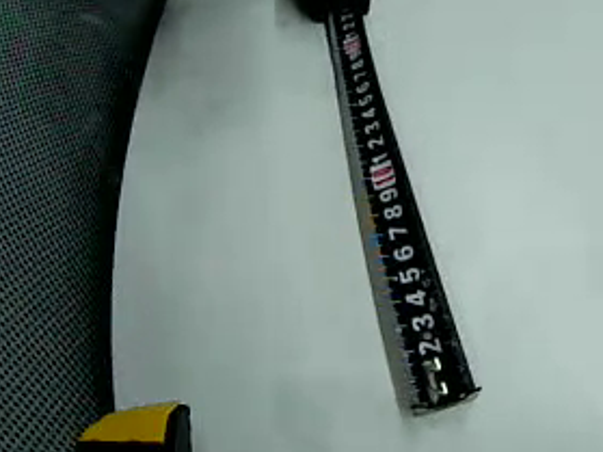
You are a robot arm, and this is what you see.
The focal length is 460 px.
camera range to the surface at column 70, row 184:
25.6 centimetres.
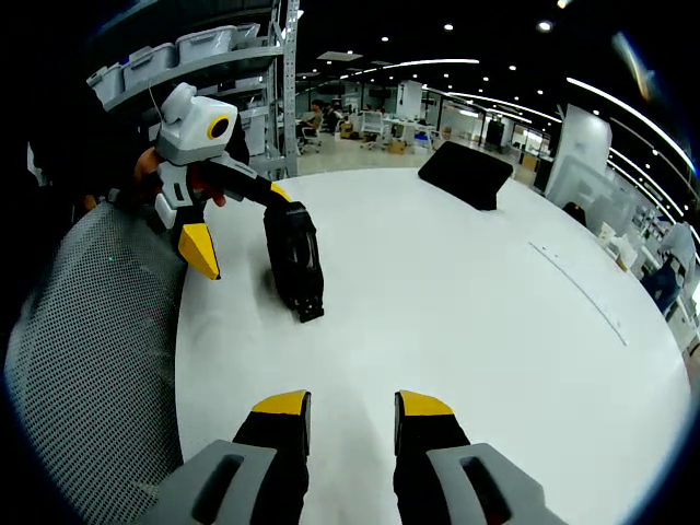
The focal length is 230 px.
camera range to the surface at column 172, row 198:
14.6 centimetres.
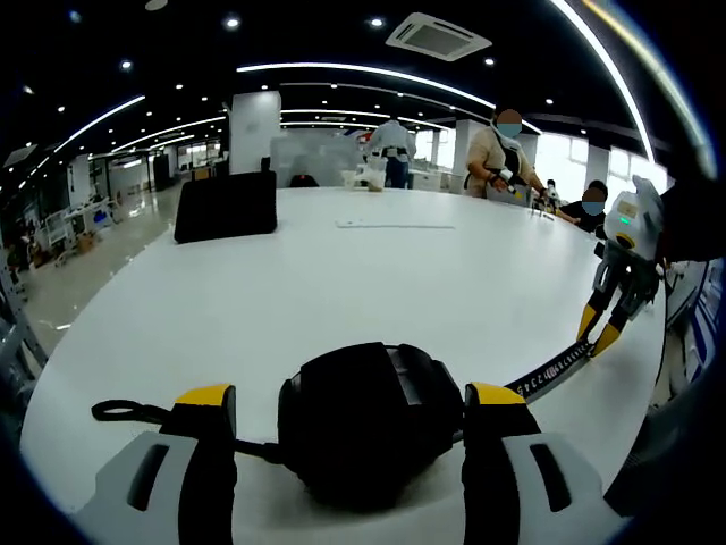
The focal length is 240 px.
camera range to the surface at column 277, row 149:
107.1 centimetres.
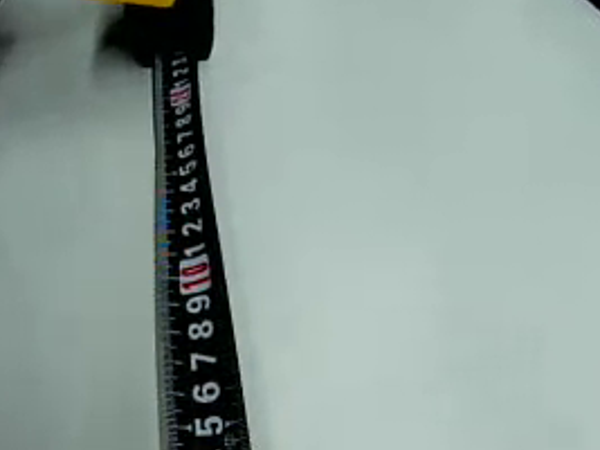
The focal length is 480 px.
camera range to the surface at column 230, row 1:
27.3 centimetres.
